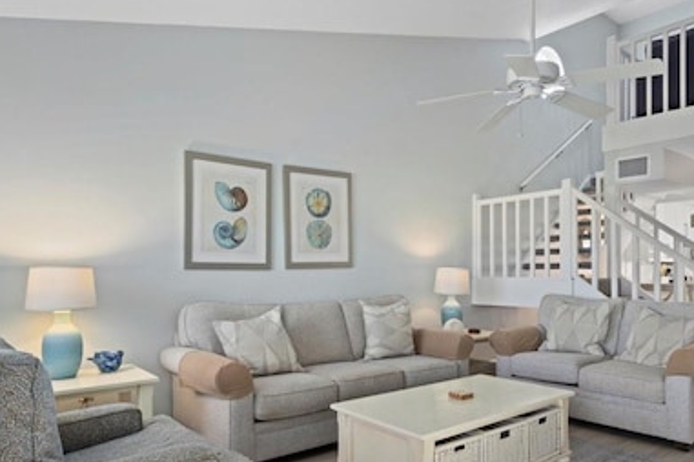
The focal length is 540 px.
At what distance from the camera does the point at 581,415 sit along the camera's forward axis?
3652 millimetres

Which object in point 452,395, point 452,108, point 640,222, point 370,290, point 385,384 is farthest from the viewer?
point 640,222

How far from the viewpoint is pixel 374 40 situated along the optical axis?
4928 mm

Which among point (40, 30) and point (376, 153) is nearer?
point (40, 30)

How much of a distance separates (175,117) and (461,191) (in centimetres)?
306

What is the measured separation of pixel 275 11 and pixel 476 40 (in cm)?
287

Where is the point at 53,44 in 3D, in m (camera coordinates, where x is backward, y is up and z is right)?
(-3.31, 1.08, -1.71)

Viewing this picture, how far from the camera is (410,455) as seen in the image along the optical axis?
2.31m

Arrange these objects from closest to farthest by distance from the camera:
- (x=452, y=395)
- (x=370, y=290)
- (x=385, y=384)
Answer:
(x=452, y=395), (x=385, y=384), (x=370, y=290)

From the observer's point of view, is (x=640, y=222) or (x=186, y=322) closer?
(x=186, y=322)

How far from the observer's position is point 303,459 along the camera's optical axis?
3226 millimetres

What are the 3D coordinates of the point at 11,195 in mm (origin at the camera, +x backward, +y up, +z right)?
(-3141, 191, -1897)

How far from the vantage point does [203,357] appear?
309cm

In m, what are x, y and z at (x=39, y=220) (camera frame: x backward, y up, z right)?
(-3.21, 0.05, -1.79)

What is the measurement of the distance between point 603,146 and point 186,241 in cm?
447

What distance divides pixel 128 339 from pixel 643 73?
3.39 metres

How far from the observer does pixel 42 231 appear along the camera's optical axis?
3222mm

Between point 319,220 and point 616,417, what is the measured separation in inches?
103

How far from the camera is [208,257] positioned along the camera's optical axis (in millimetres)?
3866

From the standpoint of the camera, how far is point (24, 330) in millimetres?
3111

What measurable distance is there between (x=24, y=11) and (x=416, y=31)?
104 inches

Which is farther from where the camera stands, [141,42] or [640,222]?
[640,222]

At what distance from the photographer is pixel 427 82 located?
5339 millimetres
